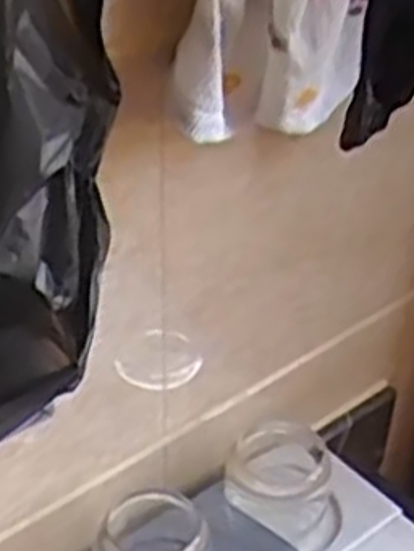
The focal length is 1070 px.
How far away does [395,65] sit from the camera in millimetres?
595

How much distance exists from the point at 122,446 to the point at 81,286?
0.23m

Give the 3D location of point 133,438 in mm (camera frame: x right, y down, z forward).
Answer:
(-49, 109, 708)

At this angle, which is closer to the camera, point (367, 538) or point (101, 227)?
point (101, 227)

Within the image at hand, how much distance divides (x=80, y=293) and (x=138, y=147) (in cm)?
11.7

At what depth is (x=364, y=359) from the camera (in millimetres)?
879

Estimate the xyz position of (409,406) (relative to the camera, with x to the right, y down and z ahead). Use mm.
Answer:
(183, 118, 954)

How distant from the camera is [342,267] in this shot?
0.77 m

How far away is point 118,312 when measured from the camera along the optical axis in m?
0.63

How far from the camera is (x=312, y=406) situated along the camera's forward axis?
86.8cm

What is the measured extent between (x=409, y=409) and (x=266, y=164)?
0.41 metres

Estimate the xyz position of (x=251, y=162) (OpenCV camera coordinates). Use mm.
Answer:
(25, -63, 615)

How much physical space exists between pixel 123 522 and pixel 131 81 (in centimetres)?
26.6

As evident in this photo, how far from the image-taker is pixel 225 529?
742 millimetres

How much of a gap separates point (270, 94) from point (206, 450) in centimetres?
33.9

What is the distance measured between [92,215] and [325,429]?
42.0 cm

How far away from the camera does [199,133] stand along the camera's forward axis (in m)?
0.54

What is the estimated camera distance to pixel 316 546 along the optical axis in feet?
2.41

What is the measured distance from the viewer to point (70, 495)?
68.5 cm
